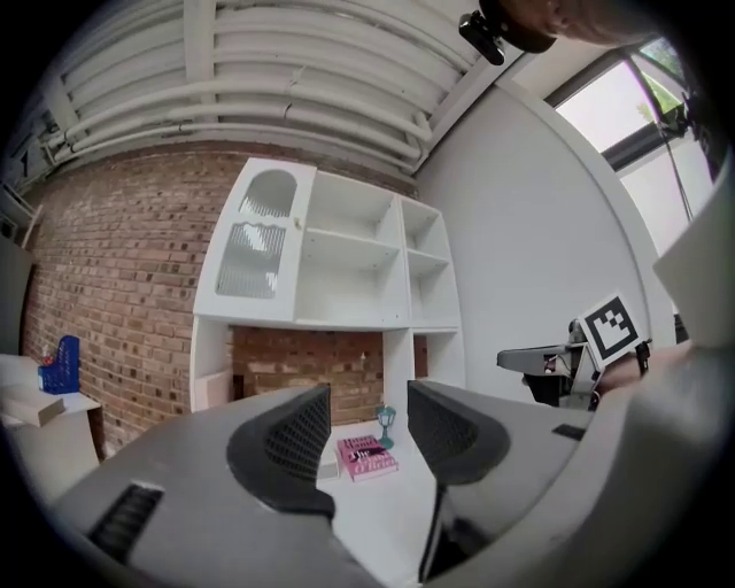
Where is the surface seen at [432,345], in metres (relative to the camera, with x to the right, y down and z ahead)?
(0.342, 0.280, 0.877)

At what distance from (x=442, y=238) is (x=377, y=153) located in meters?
0.883

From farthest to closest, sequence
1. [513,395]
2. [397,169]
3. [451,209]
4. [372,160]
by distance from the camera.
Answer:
[397,169] → [372,160] → [451,209] → [513,395]

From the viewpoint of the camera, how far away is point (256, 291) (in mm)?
458

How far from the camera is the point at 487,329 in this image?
785 millimetres

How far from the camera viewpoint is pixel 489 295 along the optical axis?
79.6 centimetres

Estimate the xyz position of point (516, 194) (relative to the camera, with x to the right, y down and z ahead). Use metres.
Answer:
(0.751, -0.502, 0.651)

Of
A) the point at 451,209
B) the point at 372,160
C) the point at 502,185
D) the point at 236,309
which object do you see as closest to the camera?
the point at 236,309

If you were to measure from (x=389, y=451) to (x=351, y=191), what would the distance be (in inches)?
46.53

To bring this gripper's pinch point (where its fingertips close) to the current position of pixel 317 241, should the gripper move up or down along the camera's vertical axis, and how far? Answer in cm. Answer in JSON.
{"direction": "up", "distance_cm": 25.6}

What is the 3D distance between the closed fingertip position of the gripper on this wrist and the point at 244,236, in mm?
603

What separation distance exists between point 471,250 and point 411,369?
769 millimetres

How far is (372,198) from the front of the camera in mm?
828

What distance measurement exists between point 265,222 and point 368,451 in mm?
913

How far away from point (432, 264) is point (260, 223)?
787 millimetres

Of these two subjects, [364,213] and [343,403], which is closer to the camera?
[343,403]

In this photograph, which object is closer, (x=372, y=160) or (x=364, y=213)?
(x=364, y=213)

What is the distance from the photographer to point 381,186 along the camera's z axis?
4.208 ft

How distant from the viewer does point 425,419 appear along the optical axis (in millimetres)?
90

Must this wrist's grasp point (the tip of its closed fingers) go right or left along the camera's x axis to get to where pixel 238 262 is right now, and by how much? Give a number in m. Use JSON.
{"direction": "left", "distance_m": 0.409}

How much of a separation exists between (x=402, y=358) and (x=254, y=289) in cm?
57.7

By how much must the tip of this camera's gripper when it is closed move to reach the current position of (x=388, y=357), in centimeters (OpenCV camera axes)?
(8.4, 24.3, 64.9)

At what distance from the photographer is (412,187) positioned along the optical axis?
4.790ft

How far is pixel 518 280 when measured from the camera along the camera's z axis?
2.158 ft

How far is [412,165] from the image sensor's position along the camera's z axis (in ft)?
4.046

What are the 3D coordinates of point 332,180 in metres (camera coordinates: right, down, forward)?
(-0.168, -0.523, 0.716)
